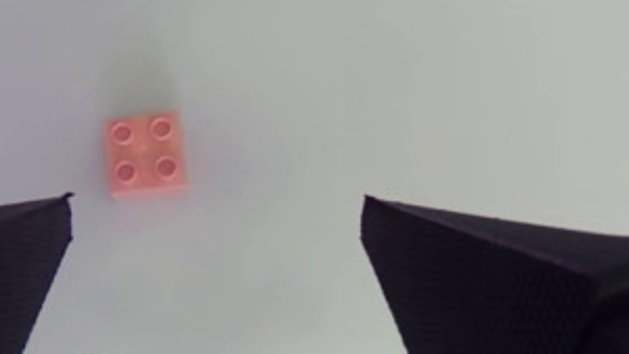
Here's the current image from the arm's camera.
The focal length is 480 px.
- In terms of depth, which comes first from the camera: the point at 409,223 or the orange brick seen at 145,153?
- the point at 409,223
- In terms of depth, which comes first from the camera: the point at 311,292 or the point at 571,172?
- the point at 311,292
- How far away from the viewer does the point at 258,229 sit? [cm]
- roughly 20.3 cm
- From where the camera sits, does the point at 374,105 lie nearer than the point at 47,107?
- no
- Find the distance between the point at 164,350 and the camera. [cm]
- roughly 18.5 cm
